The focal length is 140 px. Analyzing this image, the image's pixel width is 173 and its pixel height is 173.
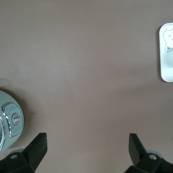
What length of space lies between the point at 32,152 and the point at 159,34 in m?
0.571

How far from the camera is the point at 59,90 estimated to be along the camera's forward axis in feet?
1.872

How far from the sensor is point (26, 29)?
0.551 m

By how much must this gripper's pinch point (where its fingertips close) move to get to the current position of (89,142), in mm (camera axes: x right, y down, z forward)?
(12, 175, 424)

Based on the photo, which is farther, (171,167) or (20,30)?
(20,30)

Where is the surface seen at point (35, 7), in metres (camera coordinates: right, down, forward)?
(-0.191, -0.296, 0.541)

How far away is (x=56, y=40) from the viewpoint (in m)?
0.549

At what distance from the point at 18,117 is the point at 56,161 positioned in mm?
262

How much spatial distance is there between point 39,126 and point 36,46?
0.320 metres

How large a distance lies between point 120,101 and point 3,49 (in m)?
0.506

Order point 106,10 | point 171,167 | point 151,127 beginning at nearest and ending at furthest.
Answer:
point 171,167
point 106,10
point 151,127

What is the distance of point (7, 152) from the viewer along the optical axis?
2.028 ft

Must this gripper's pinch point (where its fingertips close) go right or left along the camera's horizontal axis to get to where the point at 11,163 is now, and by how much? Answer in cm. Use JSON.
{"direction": "left", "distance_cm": 5.6}

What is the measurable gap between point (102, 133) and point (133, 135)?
464mm

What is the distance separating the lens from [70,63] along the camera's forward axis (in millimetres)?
555

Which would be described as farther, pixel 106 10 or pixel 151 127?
pixel 151 127

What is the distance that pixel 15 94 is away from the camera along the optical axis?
1.918 feet

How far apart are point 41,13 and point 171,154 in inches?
30.93

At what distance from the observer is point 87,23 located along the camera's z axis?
53.4 cm

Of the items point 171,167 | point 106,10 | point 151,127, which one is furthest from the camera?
point 151,127

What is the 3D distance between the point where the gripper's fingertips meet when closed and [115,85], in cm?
41.1

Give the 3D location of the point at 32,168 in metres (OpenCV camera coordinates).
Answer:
(-0.048, 0.073, 0.126)

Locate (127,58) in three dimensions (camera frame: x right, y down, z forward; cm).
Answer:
(16.1, -10.8, 53.8)

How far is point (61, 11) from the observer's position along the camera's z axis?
1.758ft

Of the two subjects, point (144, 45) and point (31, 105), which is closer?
point (144, 45)

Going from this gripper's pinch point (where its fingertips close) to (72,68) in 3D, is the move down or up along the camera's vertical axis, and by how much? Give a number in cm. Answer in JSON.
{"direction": "up", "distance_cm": 13.4}

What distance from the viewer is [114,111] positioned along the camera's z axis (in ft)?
1.854
